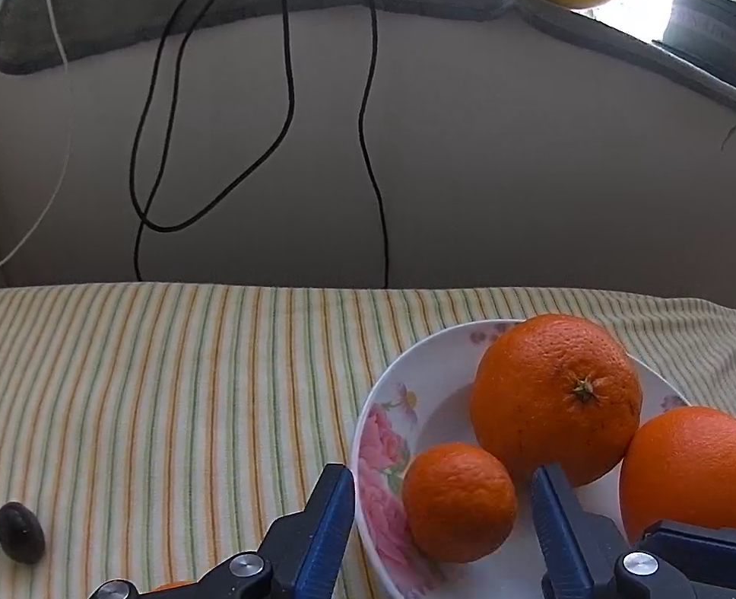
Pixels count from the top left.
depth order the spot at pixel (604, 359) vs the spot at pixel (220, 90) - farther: spot at pixel (220, 90)
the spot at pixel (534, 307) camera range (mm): 288
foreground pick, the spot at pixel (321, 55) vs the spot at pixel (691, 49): spot at pixel (321, 55)
